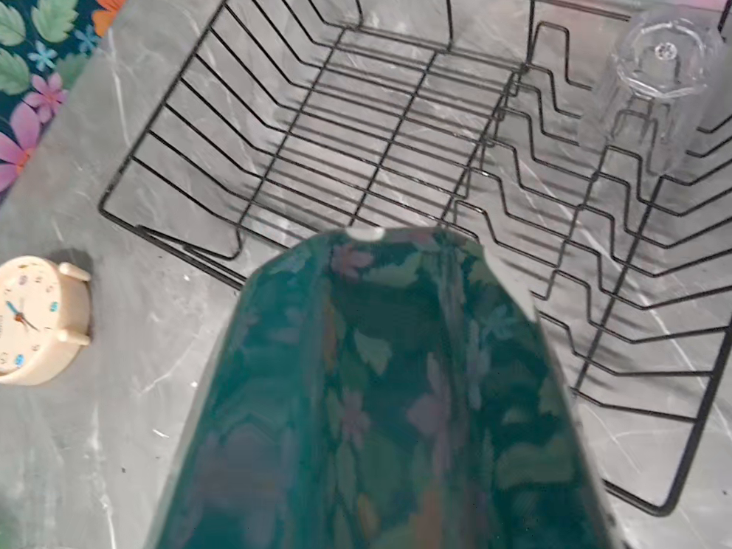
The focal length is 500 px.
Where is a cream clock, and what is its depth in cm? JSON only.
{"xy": [24, 330], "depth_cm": 51.0}
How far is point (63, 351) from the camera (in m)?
0.503
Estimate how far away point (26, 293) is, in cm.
52.4
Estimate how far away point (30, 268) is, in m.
0.530
